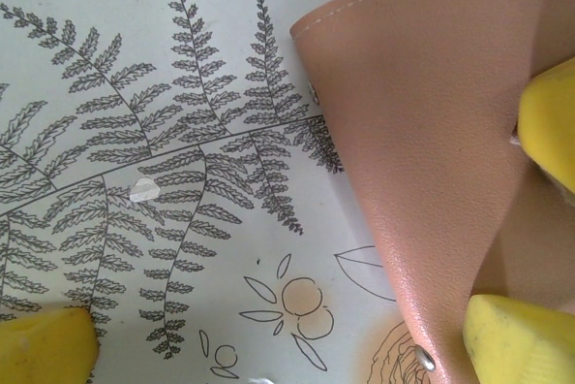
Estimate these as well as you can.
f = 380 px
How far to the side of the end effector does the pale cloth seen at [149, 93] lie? Left by 3.2 cm.
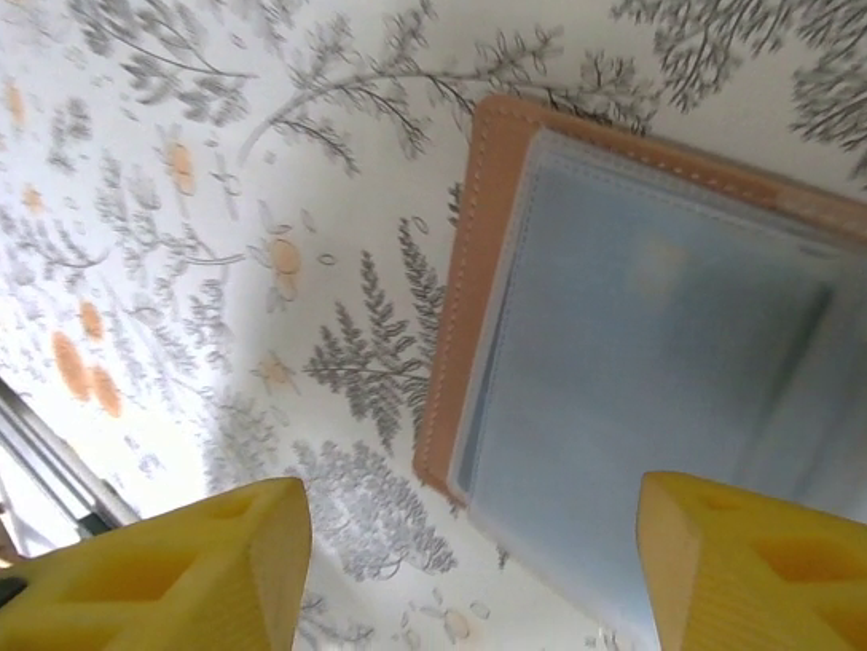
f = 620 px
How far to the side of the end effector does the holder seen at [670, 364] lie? Right by 3.8 cm.
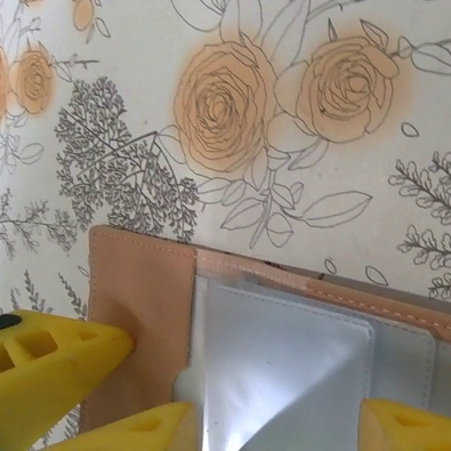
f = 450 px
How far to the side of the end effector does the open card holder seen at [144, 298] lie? Left by 4.8 cm.
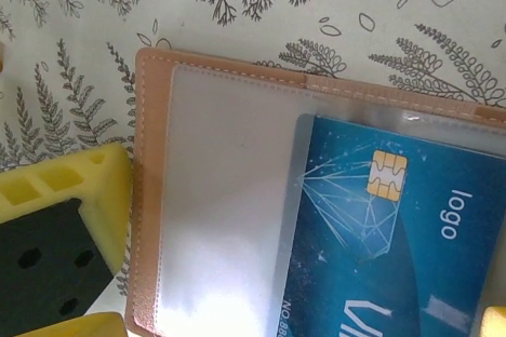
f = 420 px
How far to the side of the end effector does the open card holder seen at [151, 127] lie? Left by 5.2 cm.
